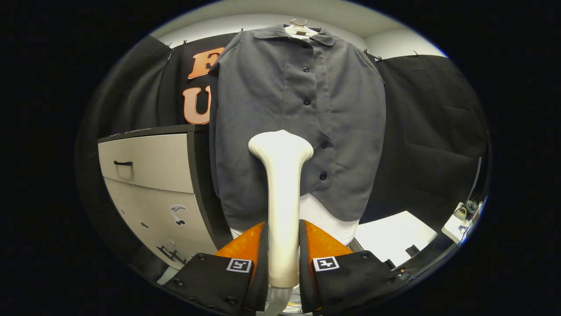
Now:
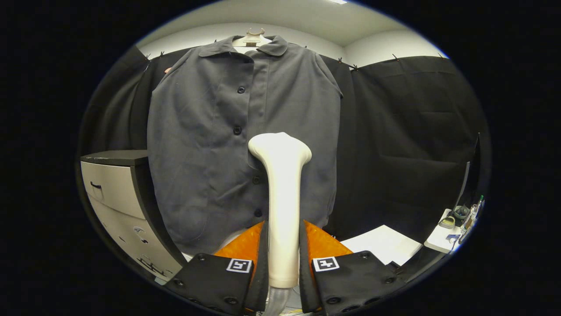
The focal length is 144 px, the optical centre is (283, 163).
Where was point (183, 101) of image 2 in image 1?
[251, 73]
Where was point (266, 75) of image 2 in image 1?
[323, 60]
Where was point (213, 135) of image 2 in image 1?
[285, 104]
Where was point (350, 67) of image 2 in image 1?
[376, 58]
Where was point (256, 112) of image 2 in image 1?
[321, 88]
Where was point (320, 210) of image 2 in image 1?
[369, 179]
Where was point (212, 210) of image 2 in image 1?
hidden
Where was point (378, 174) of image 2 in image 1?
[404, 161]
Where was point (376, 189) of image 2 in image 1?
[401, 176]
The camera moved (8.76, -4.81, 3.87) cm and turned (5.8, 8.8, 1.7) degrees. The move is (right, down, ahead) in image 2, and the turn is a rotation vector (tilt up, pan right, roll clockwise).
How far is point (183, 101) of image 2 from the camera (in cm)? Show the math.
Match in image 1: (251, 73)
Lens distortion: too large to triangulate
Depth: about 20.9 cm
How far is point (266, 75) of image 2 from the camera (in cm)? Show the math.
Match in image 1: (323, 60)
Lens distortion: too large to triangulate
Depth: about 25.7 cm
